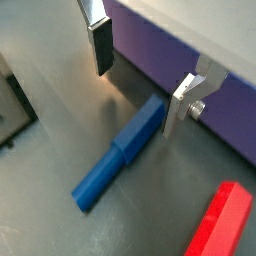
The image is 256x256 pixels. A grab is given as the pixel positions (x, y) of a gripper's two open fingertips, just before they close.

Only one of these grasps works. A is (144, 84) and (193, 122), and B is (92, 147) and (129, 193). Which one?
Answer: B

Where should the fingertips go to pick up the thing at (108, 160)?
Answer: [[109, 134], [140, 173]]

